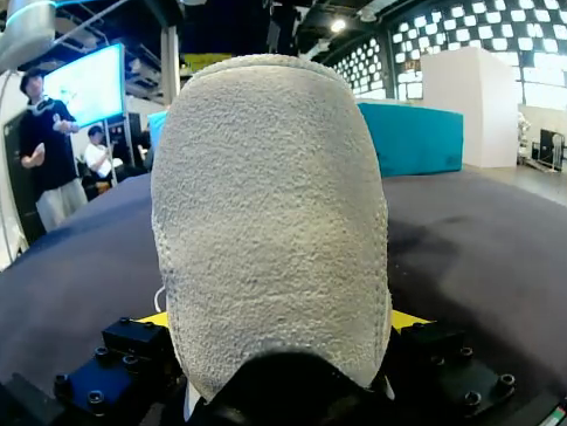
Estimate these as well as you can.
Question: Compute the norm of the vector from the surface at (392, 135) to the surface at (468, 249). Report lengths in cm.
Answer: Approx. 28.5 centimetres

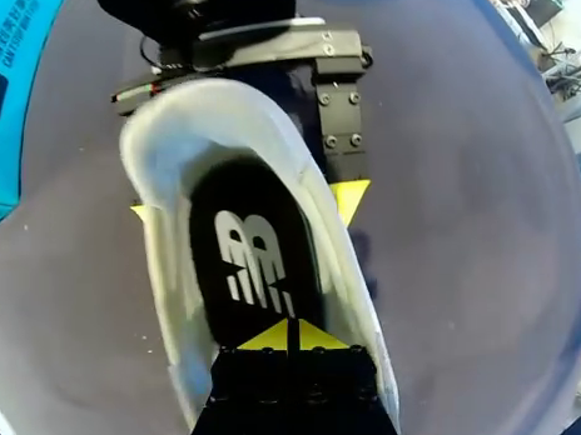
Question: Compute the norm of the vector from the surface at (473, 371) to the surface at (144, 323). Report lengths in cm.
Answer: Approx. 27.4 centimetres

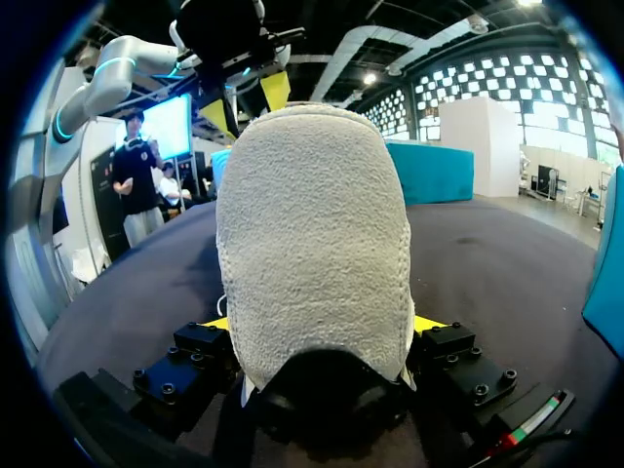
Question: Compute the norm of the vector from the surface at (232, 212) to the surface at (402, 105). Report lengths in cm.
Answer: Approx. 715.4 centimetres

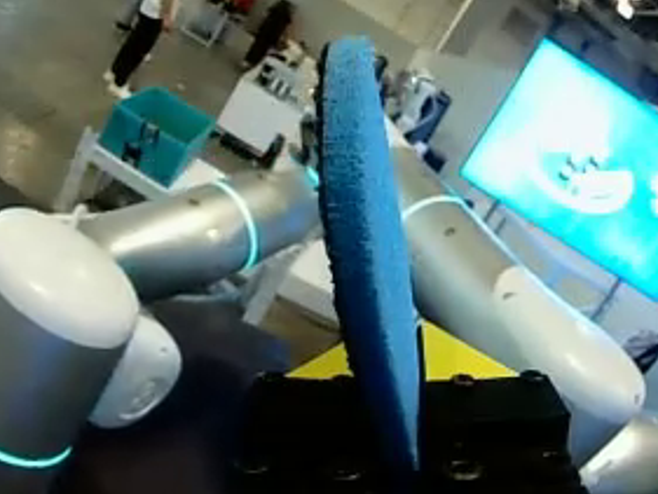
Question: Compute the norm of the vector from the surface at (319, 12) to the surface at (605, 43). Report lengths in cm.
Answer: Approx. 450.3 centimetres

